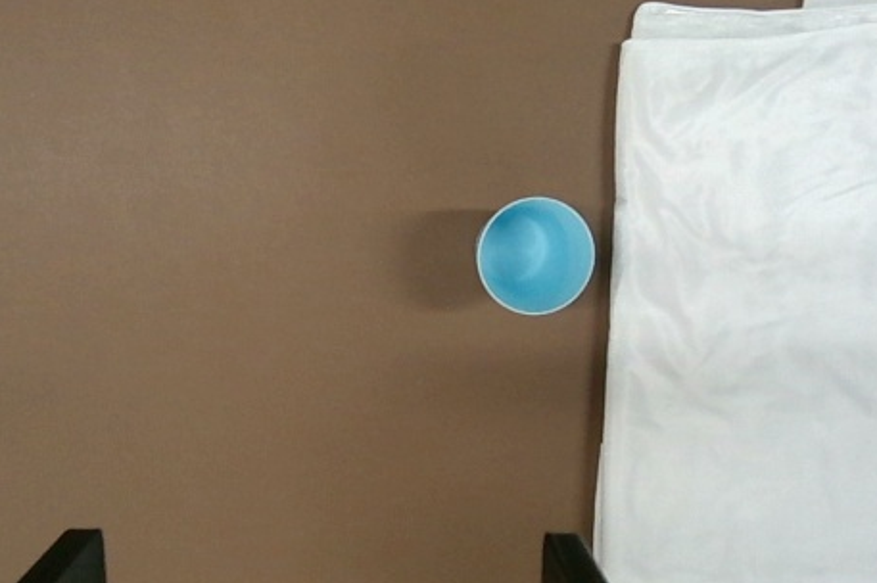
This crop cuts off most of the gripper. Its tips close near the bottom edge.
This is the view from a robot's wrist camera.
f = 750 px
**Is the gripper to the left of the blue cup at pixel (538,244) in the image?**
yes

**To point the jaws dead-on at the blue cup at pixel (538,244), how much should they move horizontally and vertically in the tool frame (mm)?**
135 mm to the right and 69 mm up

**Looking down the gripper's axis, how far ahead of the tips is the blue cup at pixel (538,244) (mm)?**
401 mm

